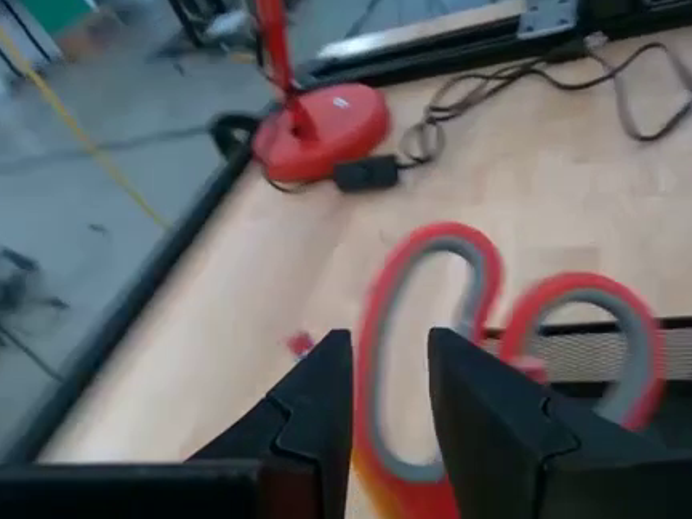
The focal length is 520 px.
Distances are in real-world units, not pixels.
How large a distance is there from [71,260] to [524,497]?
284.1 centimetres

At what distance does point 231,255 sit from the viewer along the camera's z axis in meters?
0.46

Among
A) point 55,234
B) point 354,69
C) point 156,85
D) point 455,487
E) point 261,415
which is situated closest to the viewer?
point 261,415

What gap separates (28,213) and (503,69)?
345.2 cm

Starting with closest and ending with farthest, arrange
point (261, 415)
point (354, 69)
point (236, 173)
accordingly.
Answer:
point (261, 415), point (236, 173), point (354, 69)

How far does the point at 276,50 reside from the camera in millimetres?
438

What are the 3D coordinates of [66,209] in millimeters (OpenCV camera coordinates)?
(-1672, -302, 3052)

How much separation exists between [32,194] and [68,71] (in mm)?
2421

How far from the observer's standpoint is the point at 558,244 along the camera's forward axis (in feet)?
1.10

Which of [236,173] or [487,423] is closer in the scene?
[487,423]

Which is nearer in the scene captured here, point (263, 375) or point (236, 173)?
point (263, 375)

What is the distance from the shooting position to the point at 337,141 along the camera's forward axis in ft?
1.61

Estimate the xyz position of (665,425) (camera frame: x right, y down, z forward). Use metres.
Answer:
(0.142, 0.074, 0.232)

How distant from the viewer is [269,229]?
47.0 centimetres

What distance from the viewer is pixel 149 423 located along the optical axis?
1.149 ft

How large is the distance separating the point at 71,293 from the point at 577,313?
2443mm

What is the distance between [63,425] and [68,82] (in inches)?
227.54

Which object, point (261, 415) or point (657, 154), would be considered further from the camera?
point (657, 154)

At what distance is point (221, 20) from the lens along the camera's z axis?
4288 mm

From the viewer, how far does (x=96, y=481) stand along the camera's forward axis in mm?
35

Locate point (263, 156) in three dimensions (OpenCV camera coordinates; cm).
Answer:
(-8.4, -10.4, 52.2)

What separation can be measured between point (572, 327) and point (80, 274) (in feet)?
8.38

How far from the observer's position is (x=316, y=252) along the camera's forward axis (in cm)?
42.1
